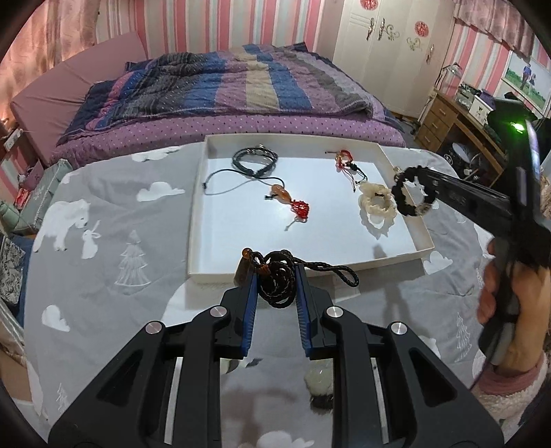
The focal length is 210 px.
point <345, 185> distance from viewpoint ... 13.3 inches
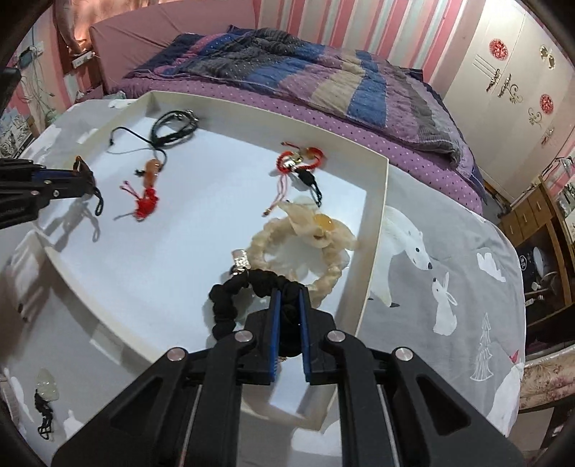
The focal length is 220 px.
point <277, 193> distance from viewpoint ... 7.7 inches
